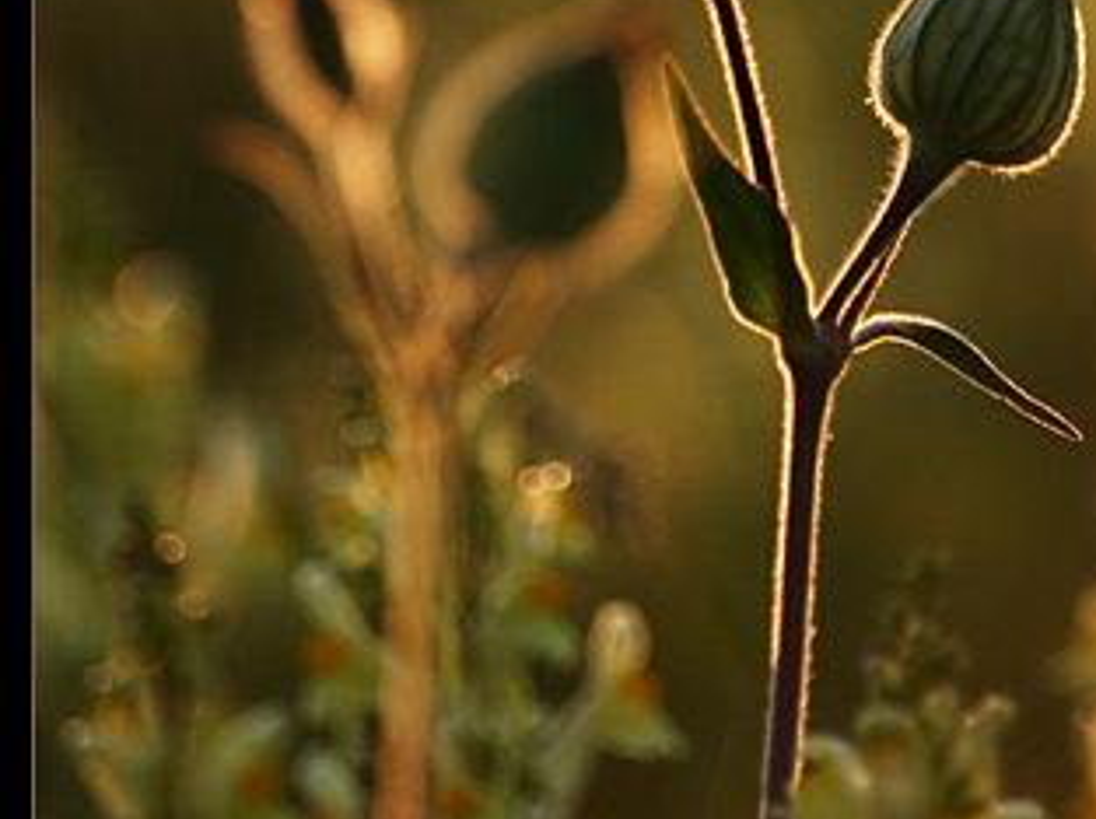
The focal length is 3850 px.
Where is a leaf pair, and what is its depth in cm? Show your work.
Pixel: (786, 285)
Edge pixels: (670, 85), (1076, 439)
Apparent size = √((1076 − 670)² + (439 − 85)²) = 539 px
Physical size ≈ 3.9 cm
Distance from the camera = focal length × physical size / apparent size = 3850 × 3.9 / 539 = 27.9 cm
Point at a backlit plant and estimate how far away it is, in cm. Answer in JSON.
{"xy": [978, 8], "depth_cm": 26.9}
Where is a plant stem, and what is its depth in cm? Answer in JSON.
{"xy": [786, 698], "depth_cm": 27.5}
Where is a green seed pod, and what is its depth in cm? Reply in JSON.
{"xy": [985, 57], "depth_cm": 26.9}
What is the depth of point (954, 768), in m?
0.293
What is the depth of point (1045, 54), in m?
0.269
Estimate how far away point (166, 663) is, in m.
0.309
